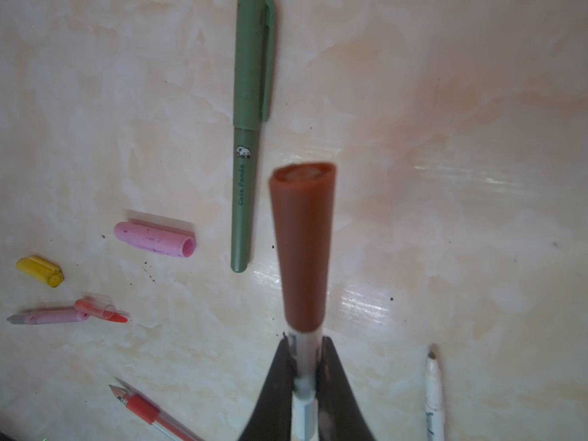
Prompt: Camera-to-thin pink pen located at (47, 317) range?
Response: 244mm

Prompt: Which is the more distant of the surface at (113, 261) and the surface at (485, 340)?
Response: the surface at (113, 261)

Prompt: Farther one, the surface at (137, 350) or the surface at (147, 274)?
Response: the surface at (137, 350)

